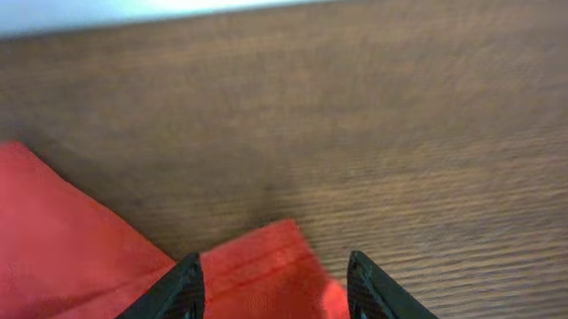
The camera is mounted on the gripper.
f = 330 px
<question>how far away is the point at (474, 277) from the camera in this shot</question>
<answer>Depth: 11.4 cm.</answer>
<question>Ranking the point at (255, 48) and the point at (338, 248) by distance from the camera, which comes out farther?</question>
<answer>The point at (255, 48) is more distant.</answer>
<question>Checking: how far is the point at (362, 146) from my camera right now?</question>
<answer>It's about 12.8 cm away.</answer>
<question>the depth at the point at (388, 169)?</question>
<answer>Close to 12.5 cm.</answer>
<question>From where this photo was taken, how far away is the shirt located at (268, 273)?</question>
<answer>11.1 cm from the camera.</answer>
